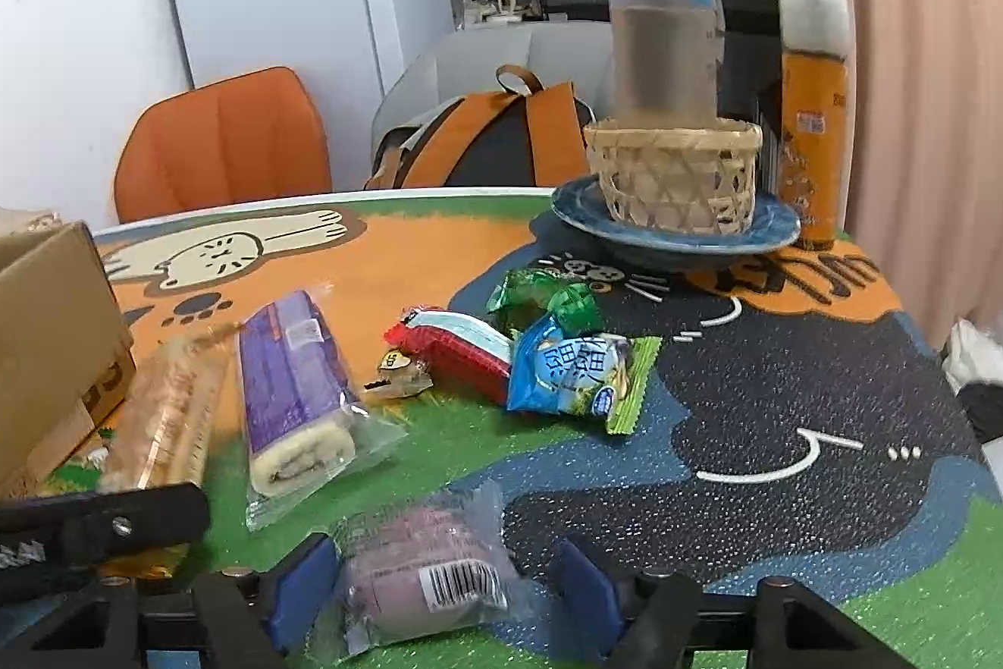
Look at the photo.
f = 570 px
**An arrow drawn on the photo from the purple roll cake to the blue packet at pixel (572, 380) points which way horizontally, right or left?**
right

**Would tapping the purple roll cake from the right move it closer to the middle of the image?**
no

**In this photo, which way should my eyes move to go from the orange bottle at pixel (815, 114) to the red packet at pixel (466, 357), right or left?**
left

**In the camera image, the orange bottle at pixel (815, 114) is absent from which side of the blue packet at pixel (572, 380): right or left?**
left

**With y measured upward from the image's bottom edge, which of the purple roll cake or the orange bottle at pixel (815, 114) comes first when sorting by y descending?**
the orange bottle

